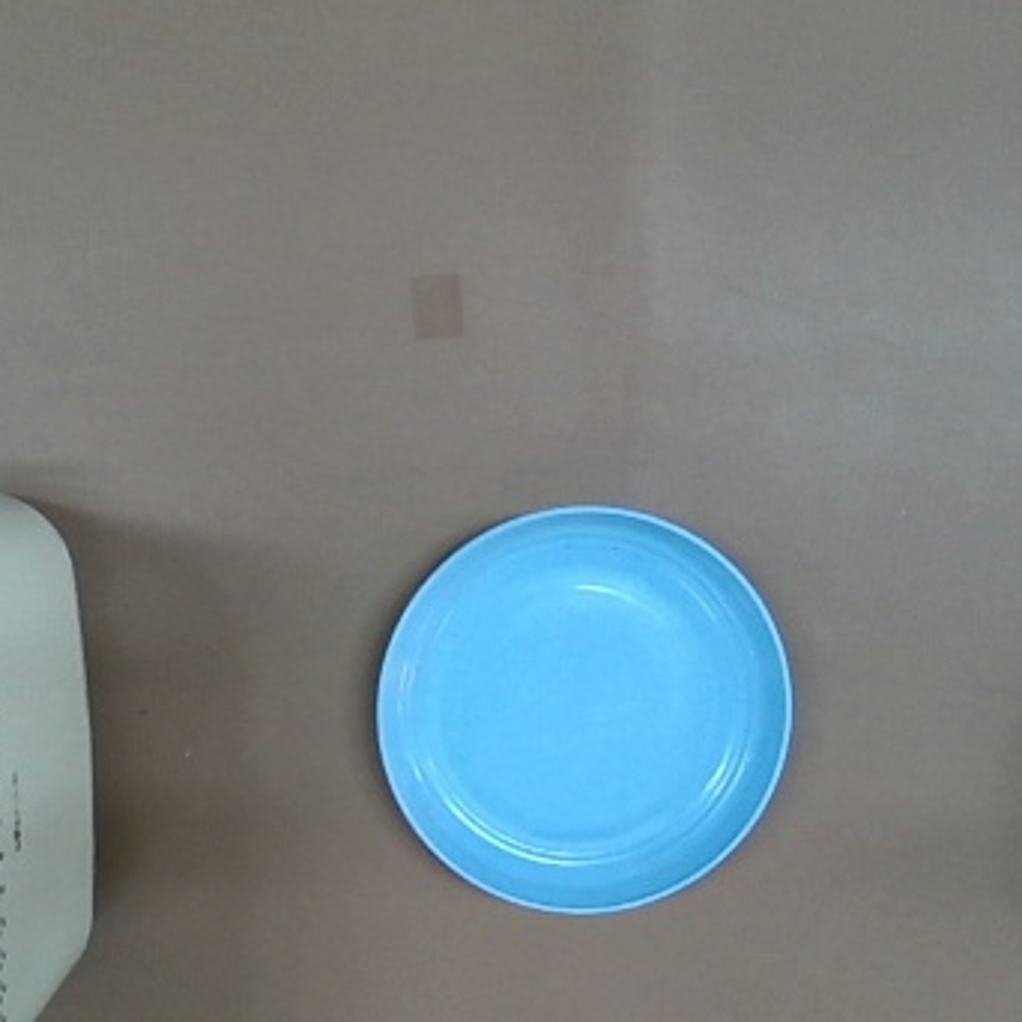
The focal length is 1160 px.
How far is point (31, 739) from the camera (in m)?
0.470
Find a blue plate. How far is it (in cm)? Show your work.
Position in the image: (584, 700)
Edges: (378, 711), (790, 711)
Apparent size = 790 - 378 = 412 px
Physical size ≈ 19.9 cm
Depth = focal length · physical size / apparent size = 1160 · 19.9 / 412 = 56.0 cm
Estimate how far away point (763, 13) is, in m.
0.537
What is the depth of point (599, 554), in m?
0.557
